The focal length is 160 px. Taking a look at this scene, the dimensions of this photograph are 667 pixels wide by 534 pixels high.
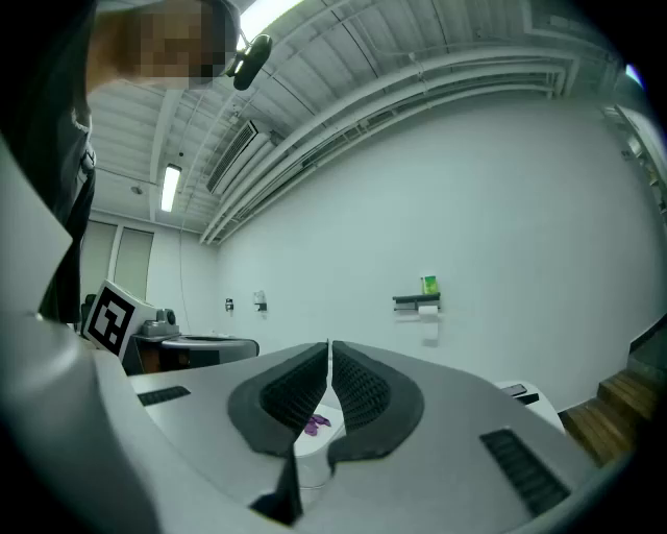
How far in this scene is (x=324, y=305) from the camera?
1389mm

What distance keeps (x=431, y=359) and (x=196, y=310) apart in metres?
4.145

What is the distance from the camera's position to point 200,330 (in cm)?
270.9

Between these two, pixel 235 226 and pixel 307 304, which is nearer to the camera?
pixel 307 304

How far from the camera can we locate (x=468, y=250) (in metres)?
0.798

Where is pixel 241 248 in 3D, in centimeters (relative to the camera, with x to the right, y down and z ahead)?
(-165.6, -28.6, 262.5)

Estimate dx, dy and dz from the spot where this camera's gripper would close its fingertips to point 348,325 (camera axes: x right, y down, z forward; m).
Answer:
(0.140, 0.448, 1.120)

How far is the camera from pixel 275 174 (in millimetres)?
1642

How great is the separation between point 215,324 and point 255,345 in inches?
158.95

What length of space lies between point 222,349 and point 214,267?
4.221 meters

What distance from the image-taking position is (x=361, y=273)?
1.222m

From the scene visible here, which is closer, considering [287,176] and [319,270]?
[319,270]

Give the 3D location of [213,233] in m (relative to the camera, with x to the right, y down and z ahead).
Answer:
(-2.592, -0.682, 2.914)

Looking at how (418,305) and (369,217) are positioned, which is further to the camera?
(369,217)

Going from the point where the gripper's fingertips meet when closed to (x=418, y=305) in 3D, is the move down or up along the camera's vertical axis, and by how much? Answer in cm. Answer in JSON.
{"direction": "down", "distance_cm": 21.6}

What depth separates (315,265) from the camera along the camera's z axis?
1511 millimetres

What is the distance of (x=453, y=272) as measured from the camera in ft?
2.757

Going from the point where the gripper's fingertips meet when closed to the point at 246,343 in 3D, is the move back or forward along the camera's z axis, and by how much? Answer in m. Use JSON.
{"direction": "forward", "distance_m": 0.058}

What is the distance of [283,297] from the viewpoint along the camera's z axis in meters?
1.734

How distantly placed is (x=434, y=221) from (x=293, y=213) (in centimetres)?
149.7

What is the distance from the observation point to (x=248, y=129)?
1.162m

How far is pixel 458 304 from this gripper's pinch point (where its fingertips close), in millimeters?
1064

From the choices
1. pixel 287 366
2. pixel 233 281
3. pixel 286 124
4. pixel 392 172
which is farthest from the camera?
pixel 233 281

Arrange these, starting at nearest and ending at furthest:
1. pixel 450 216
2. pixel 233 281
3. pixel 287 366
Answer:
pixel 287 366, pixel 450 216, pixel 233 281

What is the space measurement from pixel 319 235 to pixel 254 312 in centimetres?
150.7

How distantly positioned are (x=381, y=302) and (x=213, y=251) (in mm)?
4093

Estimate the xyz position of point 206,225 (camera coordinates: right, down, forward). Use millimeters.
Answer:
(-2856, -881, 2976)
